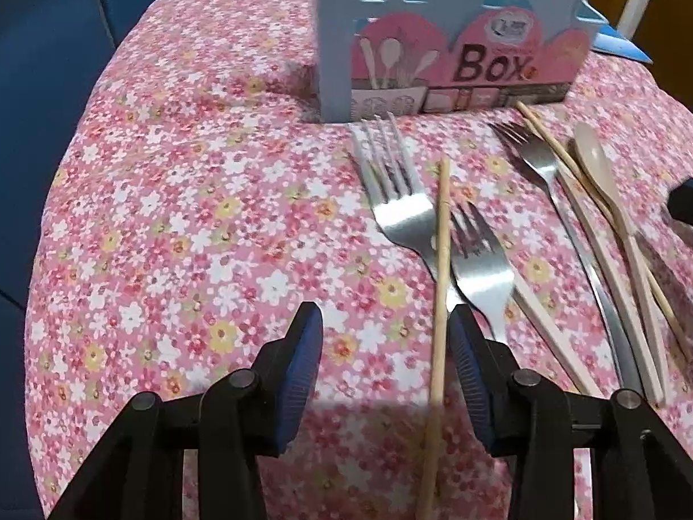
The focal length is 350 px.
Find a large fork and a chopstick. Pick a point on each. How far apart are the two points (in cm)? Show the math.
Large fork: pixel (399, 200), depth ≈ 16.0 cm
Chopstick: pixel (443, 202), depth ≈ 16.0 cm
Gap across the image ≈ 2.0 cm
Depth gap = 16.0 − 16.0 = 0.0 cm
Distance = √(gap across the image² + depth gap²) = √(2.0² + 0.0²) = 2.0 cm
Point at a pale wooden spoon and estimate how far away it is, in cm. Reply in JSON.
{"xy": [591, 156], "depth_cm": 18.1}
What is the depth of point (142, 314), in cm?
11.9
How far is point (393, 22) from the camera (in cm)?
14.8
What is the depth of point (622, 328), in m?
0.133
